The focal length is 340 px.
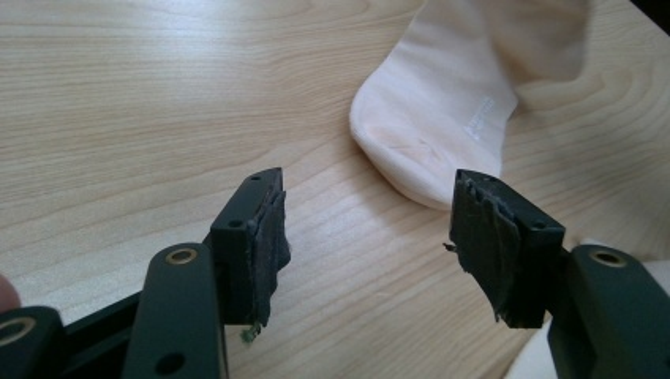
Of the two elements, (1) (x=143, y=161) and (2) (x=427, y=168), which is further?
(2) (x=427, y=168)

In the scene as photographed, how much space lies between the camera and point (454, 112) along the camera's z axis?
0.635 feet

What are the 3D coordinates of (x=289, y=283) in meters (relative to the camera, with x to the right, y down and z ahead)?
(-0.016, 0.033, 0.122)

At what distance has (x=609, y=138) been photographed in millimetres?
239

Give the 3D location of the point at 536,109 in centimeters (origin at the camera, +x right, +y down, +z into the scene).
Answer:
(13.5, -5.4, 22.8)

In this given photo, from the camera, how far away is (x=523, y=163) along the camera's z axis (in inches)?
7.71

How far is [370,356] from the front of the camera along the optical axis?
4.65 inches

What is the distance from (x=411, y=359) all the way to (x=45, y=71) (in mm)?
176

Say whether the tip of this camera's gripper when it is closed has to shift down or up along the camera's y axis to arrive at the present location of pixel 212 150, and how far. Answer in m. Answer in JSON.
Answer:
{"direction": "up", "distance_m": 0.023}

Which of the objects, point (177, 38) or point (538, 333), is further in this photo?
point (177, 38)

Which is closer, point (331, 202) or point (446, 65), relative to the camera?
point (331, 202)

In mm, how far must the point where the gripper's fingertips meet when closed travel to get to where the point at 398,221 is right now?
40

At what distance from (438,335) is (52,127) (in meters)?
0.161

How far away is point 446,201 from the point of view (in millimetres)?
154

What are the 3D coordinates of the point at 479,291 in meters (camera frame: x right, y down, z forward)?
(0.061, 0.043, 0.144)

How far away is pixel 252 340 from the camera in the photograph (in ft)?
0.355

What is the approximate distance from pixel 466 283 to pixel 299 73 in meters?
0.127

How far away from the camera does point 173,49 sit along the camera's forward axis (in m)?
0.157

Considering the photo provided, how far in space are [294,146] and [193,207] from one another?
0.165ft

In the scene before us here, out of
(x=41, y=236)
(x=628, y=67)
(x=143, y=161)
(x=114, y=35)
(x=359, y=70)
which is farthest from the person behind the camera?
(x=628, y=67)

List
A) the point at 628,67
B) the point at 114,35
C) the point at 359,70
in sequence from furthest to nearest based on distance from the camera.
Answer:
the point at 628,67, the point at 359,70, the point at 114,35

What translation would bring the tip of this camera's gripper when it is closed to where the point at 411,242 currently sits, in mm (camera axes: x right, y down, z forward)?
(23, 15, 32)

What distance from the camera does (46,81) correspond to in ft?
0.427

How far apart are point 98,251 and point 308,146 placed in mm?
88

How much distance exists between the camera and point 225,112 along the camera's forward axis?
0.149 metres

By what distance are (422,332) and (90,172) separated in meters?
0.132

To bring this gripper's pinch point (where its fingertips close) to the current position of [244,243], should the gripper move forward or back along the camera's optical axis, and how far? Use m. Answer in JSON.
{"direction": "back", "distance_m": 0.044}
